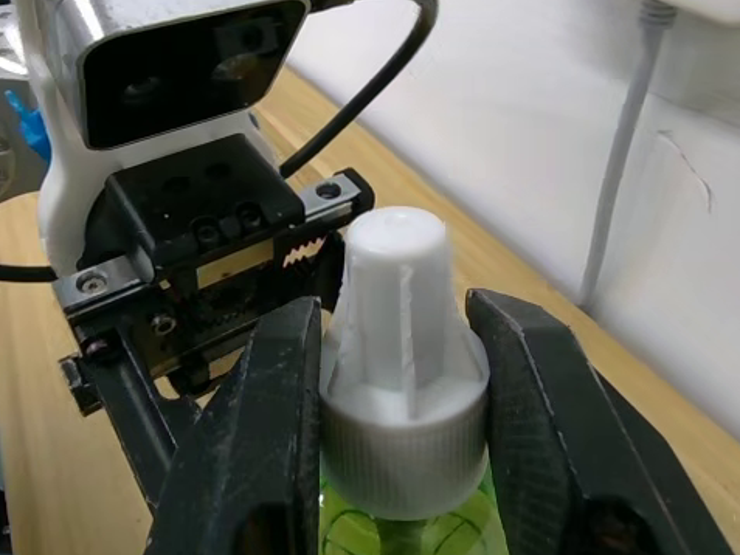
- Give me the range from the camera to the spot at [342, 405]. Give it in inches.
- 3.3 inches
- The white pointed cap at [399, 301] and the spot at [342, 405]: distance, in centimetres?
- 1.7 centimetres
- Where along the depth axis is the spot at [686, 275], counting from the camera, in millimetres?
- 267 millimetres
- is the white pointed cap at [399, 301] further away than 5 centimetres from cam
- Yes
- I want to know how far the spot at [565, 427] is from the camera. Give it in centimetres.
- 6.7 centimetres
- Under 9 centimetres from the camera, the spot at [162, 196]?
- No
